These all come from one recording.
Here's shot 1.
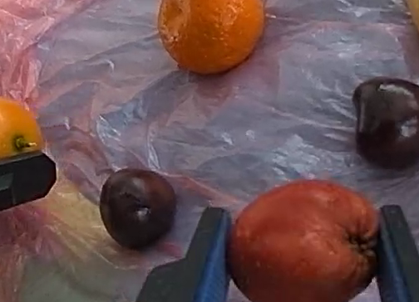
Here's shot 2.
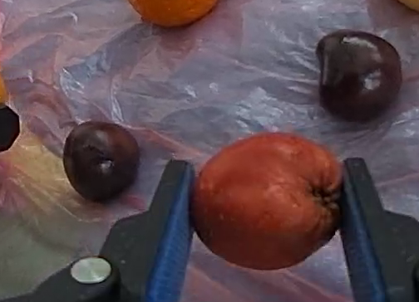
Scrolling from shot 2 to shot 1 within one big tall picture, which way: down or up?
up
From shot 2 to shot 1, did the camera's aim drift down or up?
up
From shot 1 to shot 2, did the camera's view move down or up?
down
